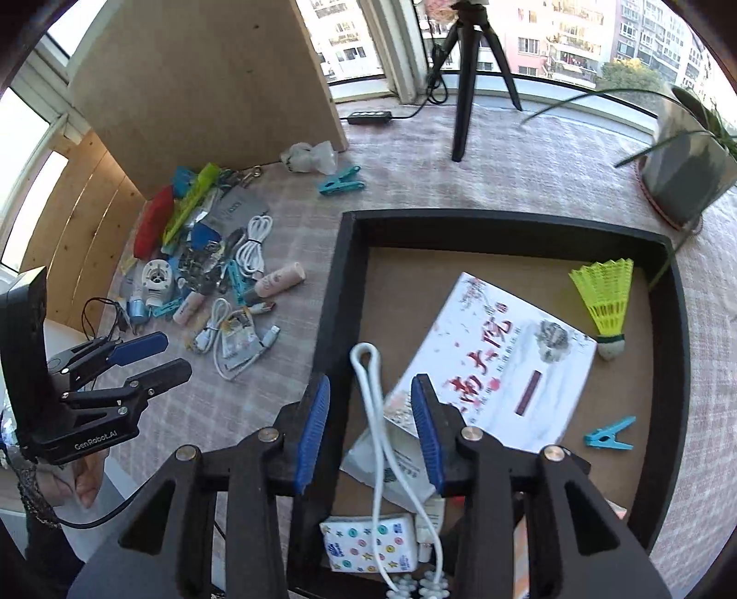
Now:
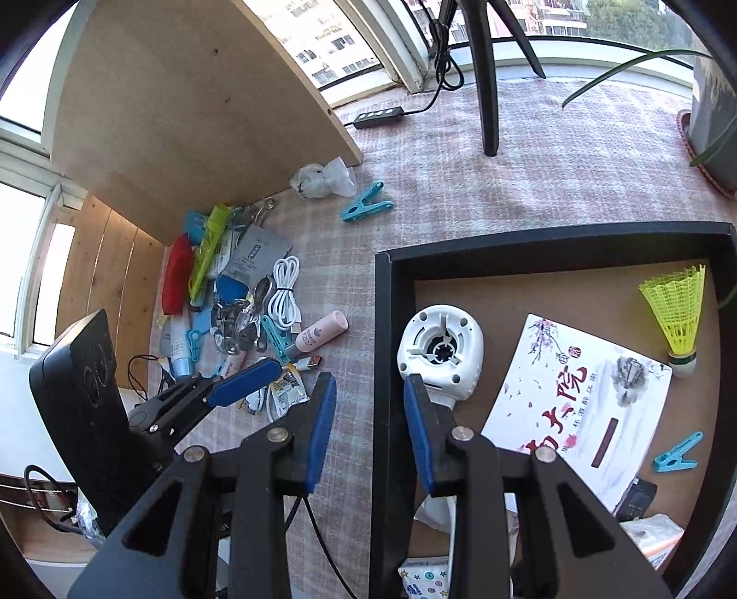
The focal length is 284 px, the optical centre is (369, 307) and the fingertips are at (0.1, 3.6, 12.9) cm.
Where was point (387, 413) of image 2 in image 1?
[326, 354]
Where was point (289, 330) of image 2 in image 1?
[251, 277]
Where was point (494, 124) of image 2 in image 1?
[463, 133]
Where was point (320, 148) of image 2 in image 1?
[314, 130]
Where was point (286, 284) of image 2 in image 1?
[257, 237]
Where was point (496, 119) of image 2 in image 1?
[465, 129]
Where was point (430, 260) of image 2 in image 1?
[387, 225]
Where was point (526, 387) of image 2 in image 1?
[454, 329]
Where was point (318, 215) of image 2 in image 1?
[298, 186]
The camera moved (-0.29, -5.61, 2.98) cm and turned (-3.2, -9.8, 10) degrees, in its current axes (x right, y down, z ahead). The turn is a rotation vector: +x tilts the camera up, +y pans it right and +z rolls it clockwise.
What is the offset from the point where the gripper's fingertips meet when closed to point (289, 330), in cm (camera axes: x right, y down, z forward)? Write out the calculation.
Match in image 1: (251, 277)
Lens distortion: small
Corrected for the turn = (251, 277) rotated by (3.2, 9.8, -10) degrees = (299, 279)
Disparity in y = 279 - 330 = -51 px
Pixels from centre = 279 - 307 = -28 px
Depth = (focal length * move down - pixels from centre * move ahead) / disparity = (284 * (-5.61) - (-28) * 2.98) / (-51) = (-1593.24 - (-83.44)) / (-51) = -1509.8 / (-51) = 29.6 cm
Right of the camera ~ -8.5 cm
Down from the camera ~ 2.5 cm
Offset = (right, down, depth) - fingertips = (-8.5, 2.5, 29.6) - (0.1, 3.6, 12.9) = (-8.6, -1.1, 16.7) cm
If I closed now, would that point be between the fingertips? no
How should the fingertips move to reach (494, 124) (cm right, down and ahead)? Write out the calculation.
Match in image 1: (463, 133)
Lens distortion: large, but it has little effect on this depth
Corrected for the turn = (463, 133) rotated by (3.2, 9.8, -10) degrees = (488, 78)
Disparity in y = 78 - 124 = -46 px
Pixels from centre = 78 - 307 = -229 px
Depth = (focal length * move down - pixels from centre * move ahead) / disparity = (284 * (-5.61) - (-229) * 2.98) / (-46) = (-1593.24 - (-682.42)) / (-46) = -910.82 / (-46) = 19.8 cm
Right of the camera ~ 11.2 cm
Down from the camera ~ -16.5 cm
Offset = (right, down, depth) - fingertips = (11.2, -16.5, 19.8) - (0.1, 3.6, 12.9) = (11.1, -20.1, 6.9) cm
If I closed now, would that point be between the fingertips? no
